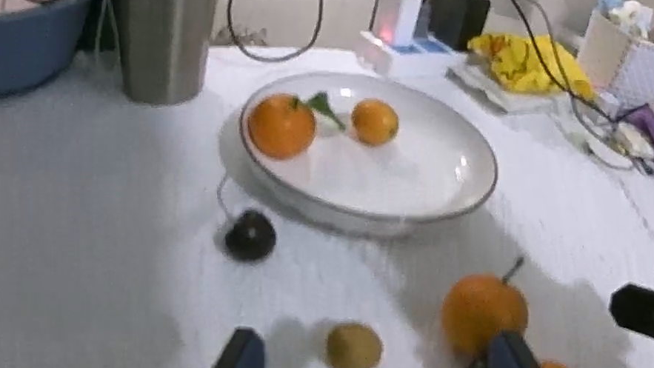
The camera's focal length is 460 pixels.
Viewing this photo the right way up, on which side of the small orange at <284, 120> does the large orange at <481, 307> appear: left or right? Right
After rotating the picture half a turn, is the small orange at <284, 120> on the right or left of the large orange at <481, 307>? Right
